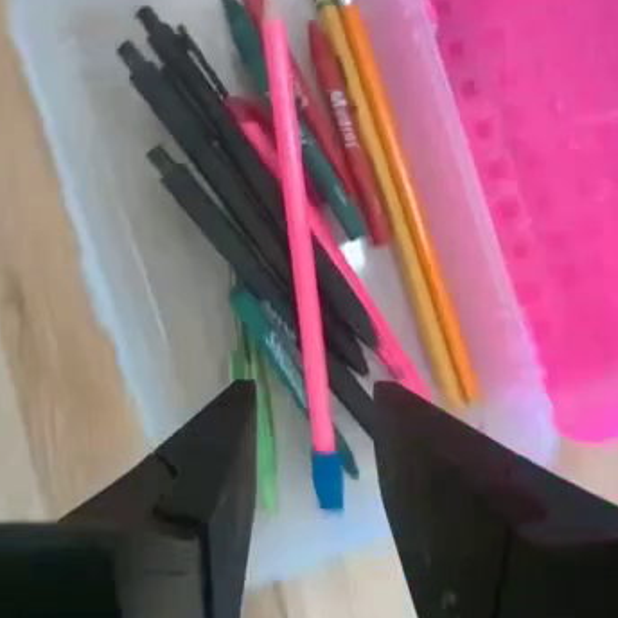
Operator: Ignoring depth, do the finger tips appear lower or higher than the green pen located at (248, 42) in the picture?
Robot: lower
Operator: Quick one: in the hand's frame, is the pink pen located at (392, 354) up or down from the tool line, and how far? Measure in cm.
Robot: down 3.9 cm
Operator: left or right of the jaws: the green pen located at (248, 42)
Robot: left
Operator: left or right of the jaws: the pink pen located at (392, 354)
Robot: right
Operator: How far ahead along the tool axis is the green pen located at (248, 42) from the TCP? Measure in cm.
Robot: approx. 14.1 cm
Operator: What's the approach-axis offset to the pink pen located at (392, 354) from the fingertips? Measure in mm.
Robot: approx. 103 mm
